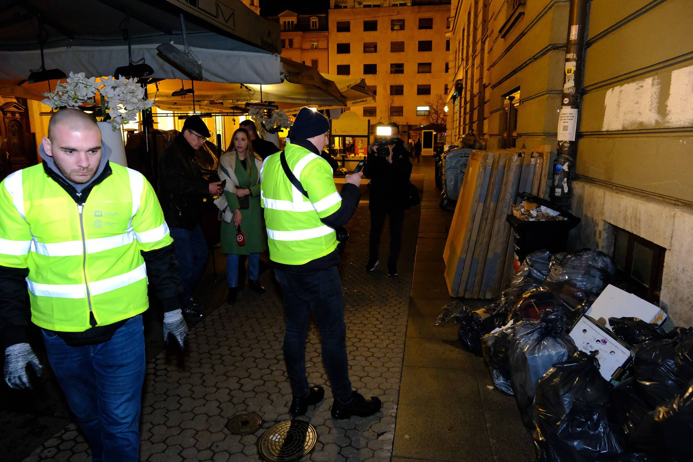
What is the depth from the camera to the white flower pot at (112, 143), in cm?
386.1
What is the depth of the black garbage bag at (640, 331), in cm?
281.4
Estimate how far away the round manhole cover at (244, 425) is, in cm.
312.7
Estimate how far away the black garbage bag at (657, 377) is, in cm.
233.2
